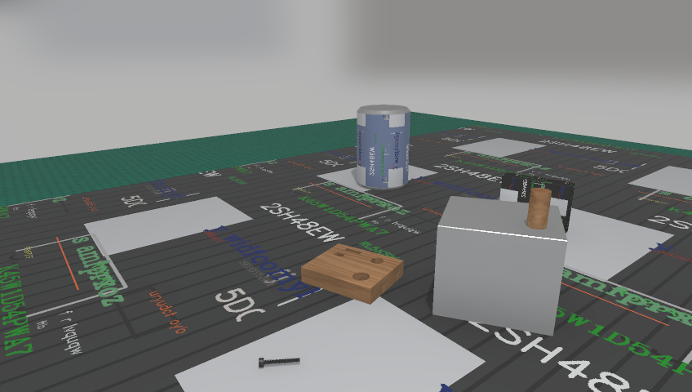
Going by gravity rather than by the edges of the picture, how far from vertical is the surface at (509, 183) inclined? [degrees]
0

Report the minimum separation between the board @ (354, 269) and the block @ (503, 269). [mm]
34

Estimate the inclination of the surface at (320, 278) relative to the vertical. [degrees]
0

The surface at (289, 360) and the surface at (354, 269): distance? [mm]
109

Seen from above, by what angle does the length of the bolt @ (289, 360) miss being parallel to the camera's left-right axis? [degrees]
6

